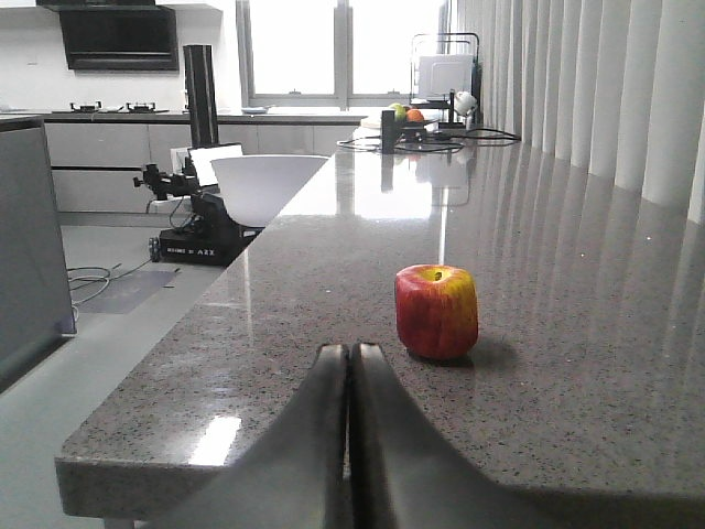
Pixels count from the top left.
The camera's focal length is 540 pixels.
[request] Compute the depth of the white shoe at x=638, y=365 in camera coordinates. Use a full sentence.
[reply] I can't tell, because I don't see any white shoe.
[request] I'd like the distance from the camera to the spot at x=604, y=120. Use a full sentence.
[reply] In camera coordinates, the spot at x=604, y=120 has a depth of 49.1 inches.
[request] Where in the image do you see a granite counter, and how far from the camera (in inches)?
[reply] x=332, y=244, 27.9 inches
